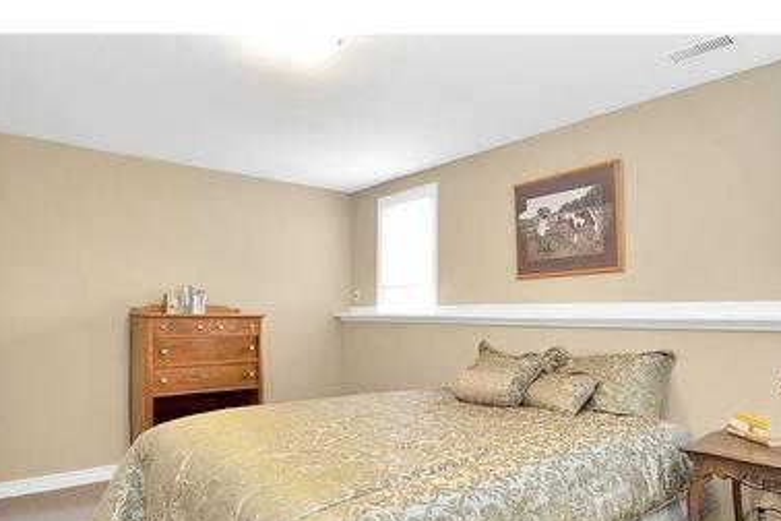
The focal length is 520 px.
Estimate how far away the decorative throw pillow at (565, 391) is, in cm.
267.6
